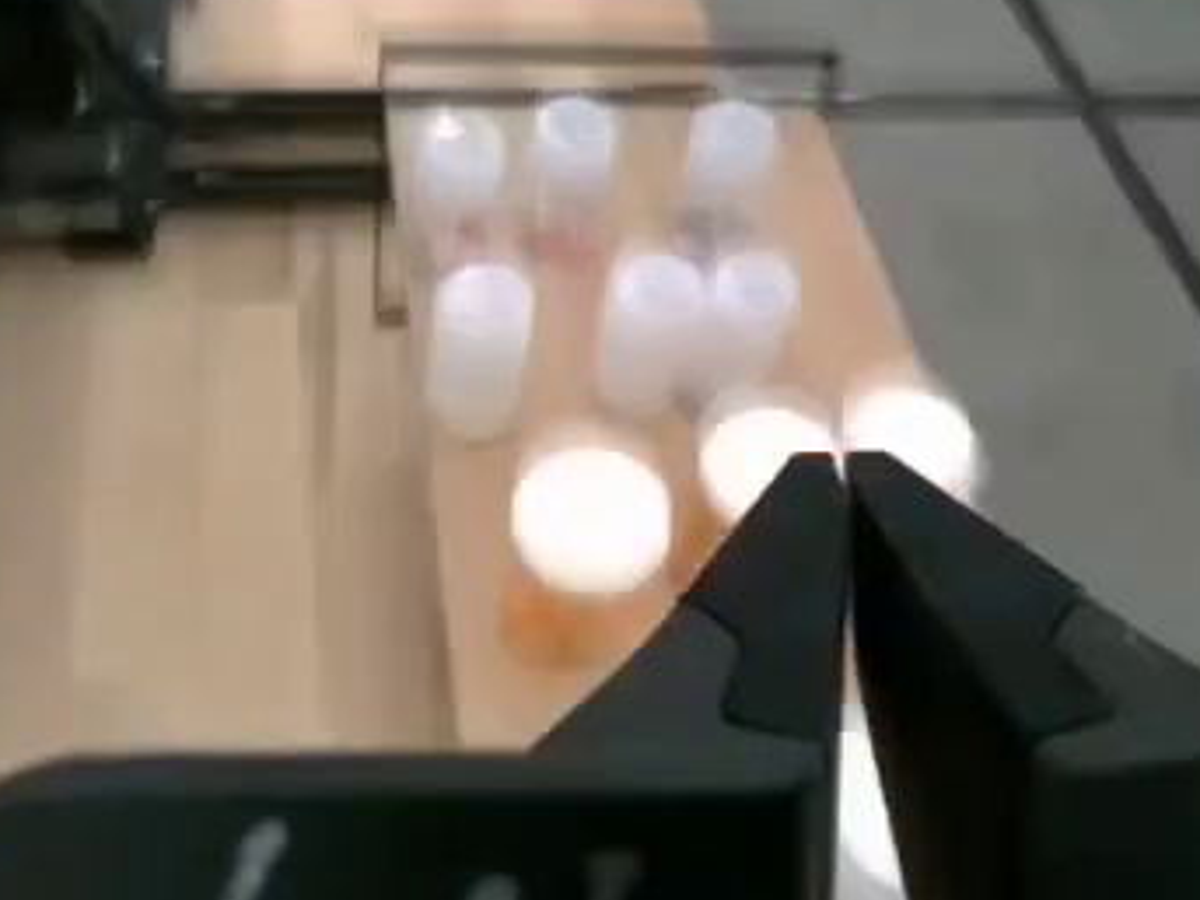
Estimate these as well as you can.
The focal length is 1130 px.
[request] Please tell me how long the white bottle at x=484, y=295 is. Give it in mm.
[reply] 62 mm
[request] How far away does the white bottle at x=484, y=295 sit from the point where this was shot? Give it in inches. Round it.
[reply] 15 in
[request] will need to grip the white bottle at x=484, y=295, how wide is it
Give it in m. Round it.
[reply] 0.03 m
